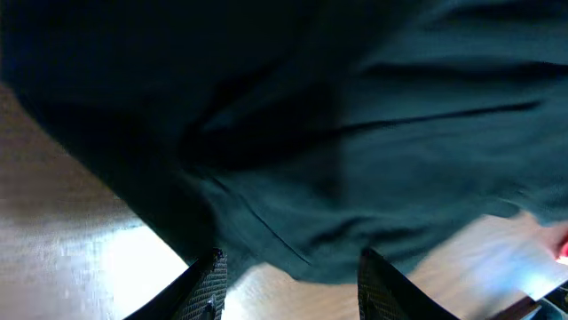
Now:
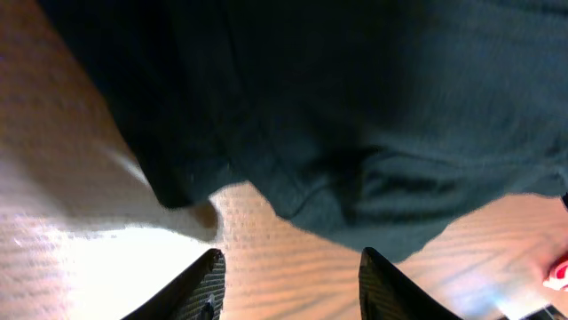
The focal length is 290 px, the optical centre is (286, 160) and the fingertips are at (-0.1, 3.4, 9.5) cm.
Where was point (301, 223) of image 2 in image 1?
[312, 280]
